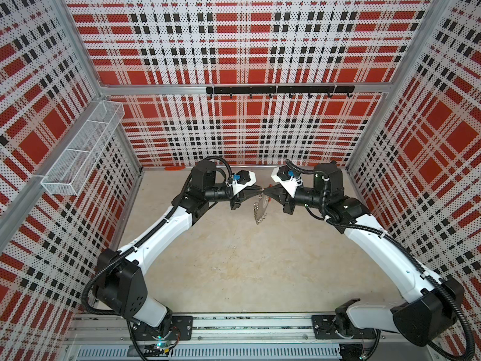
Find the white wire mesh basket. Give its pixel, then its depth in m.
(71, 171), 0.710 m
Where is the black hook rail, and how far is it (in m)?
(270, 90), 0.913 m
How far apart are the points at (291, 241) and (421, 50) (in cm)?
85.2
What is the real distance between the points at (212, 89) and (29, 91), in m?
0.57
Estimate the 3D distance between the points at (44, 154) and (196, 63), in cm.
59.9
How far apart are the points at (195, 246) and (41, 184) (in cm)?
55.8
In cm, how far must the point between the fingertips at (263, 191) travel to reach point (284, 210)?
9.4
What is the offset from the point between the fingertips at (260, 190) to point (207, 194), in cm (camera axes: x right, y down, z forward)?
-16.1, 1.1, -6.8
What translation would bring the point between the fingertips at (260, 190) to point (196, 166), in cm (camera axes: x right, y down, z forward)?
-18.5, -6.4, -11.3
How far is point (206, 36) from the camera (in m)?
0.79
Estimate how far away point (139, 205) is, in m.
1.10
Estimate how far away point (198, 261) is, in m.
0.91
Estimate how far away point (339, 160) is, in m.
1.25
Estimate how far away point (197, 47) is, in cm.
81.8
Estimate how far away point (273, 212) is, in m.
1.06
